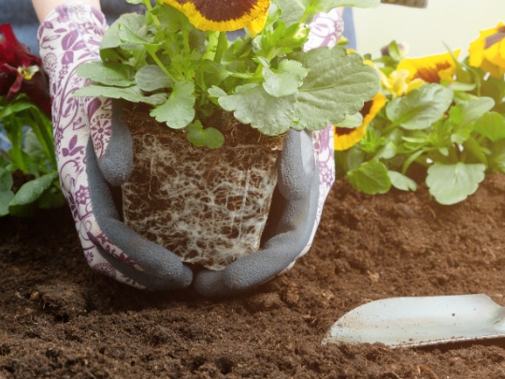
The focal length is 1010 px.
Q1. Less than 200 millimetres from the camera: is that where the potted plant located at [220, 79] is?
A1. no

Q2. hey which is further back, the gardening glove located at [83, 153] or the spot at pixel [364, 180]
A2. spot at pixel [364, 180]

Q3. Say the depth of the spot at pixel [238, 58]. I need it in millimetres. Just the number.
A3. 624

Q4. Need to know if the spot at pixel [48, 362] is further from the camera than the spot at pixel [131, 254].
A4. no

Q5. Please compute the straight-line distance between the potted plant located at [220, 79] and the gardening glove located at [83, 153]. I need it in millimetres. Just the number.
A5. 109

